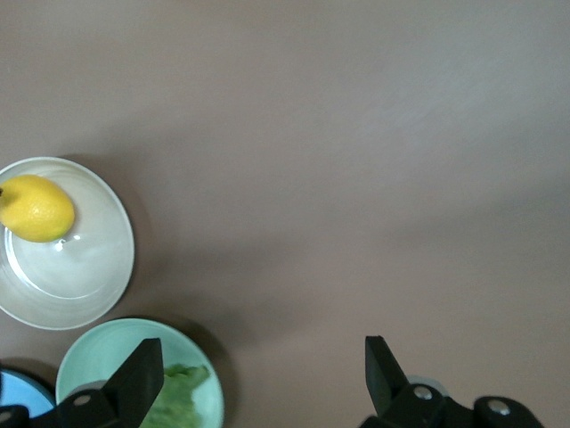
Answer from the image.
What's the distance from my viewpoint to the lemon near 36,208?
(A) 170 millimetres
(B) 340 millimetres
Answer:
(B)
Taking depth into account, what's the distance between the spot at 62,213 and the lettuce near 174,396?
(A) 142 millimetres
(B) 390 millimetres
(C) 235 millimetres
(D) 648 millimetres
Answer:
(C)
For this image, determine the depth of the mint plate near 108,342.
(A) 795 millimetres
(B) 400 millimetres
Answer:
(B)
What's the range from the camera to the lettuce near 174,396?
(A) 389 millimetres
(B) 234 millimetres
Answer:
(A)
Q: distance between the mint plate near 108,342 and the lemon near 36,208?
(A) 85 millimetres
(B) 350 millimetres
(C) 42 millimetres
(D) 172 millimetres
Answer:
(D)
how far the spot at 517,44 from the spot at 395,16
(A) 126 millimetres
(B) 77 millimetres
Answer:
(A)
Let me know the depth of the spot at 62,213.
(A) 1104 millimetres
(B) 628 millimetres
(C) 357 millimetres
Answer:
(C)
